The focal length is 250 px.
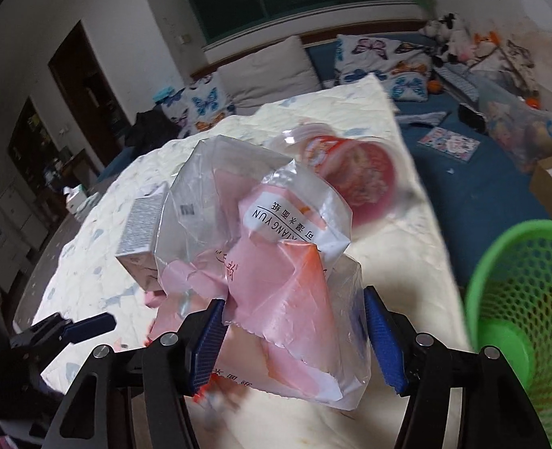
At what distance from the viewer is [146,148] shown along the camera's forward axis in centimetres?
170.2

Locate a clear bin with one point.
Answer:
[528,124]

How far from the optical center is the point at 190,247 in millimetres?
119

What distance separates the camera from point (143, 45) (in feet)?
4.748

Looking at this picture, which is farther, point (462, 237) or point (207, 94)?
point (207, 94)

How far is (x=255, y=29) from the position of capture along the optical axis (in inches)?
68.83

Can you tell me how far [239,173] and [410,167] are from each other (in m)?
0.234

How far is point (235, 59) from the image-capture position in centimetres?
167.5

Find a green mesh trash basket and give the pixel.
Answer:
(544,329)

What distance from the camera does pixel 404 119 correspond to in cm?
91.9

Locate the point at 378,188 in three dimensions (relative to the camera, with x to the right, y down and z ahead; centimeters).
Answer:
(9.8, -3.5, 22.2)

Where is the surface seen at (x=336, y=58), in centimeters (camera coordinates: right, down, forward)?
(34.7, -101.0, 123.3)

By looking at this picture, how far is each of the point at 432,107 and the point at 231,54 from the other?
1.880 meters

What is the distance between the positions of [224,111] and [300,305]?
5.615 feet

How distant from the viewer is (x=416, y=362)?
60 millimetres

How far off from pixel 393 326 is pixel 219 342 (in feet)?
0.221

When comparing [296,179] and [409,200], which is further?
[409,200]

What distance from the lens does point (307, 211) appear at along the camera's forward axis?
117 millimetres

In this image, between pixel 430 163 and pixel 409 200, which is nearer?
pixel 409 200
